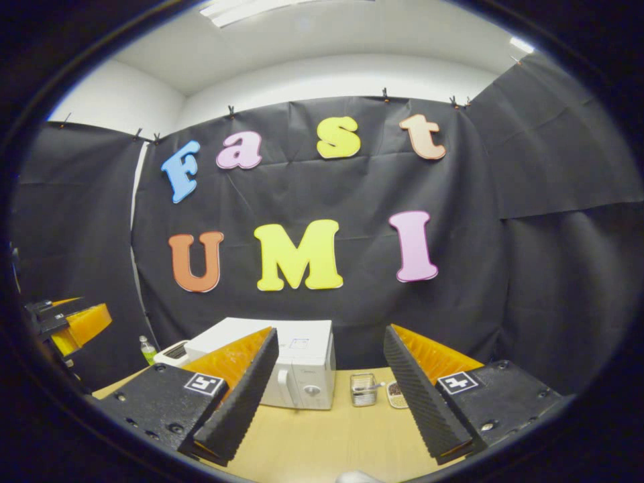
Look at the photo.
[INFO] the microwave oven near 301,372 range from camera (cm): 42.9
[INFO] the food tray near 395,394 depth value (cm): 47.8
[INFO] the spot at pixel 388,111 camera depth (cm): 88.9
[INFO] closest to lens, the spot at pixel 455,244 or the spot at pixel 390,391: spot at pixel 390,391
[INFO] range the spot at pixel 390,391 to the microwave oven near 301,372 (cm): 33.8
